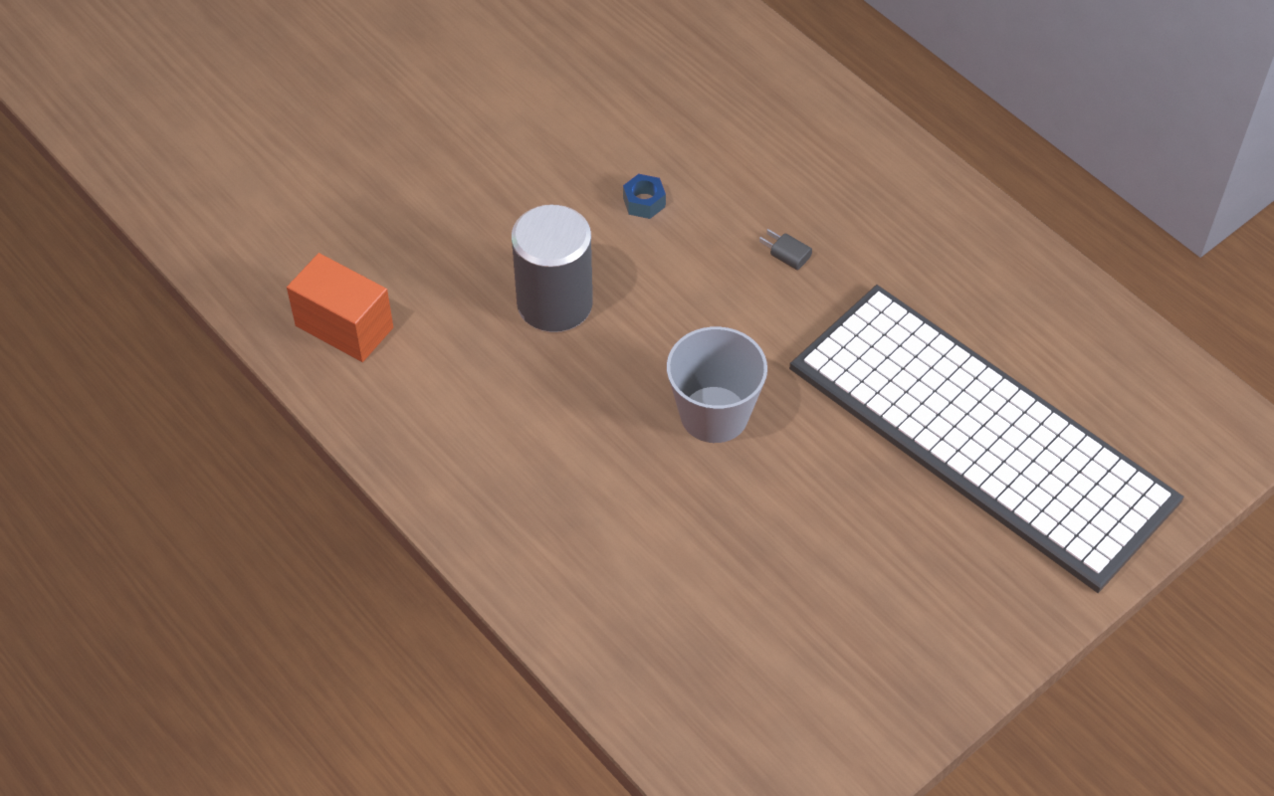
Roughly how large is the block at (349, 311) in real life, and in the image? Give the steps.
Actual size ≈ 10.3 cm
Edges: (291, 280), (387, 332)
Apparent size = √((387 − 291)² + (332 − 280)²) = 109 px
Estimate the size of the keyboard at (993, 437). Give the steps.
Actual size ≈ 35.5 cm
Edges: (835, 322), (1141, 545)
Apparent size = √((1141 − 835)² + (545 − 322)²) = 379 px
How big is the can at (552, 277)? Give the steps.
Actual size ≈ 12.4 cm
Edges: (550, 205), (554, 331)
Apparent size = √((554 − 550)² + (331 − 205)²) = 126 px
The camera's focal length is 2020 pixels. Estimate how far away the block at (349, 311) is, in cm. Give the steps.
Distance = focal length × actual size / apparent size = 2020 × 10.3 / 109 = 190.9 cm
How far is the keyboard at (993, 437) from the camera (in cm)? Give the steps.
Distance = focal length × actual size / apparent size = 2020 × 35.5 / 379 = 189.2 cm
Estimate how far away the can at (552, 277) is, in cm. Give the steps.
Distance = focal length × actual size / apparent size = 2020 × 12.4 / 126 = 198.8 cm
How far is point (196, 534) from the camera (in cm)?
276.0
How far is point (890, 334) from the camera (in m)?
1.926
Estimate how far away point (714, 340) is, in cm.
186.5
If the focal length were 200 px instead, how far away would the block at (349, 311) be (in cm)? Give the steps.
Distance = focal length × actual size / apparent size = 200 × 10.3 / 109 = 18.9 cm
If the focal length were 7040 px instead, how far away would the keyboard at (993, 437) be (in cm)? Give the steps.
Distance = focal length × actual size / apparent size = 7040 × 35.5 / 379 = 659.4 cm
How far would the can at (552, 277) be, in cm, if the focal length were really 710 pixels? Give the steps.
Distance = focal length × actual size / apparent size = 710 × 12.4 / 126 = 69.9 cm
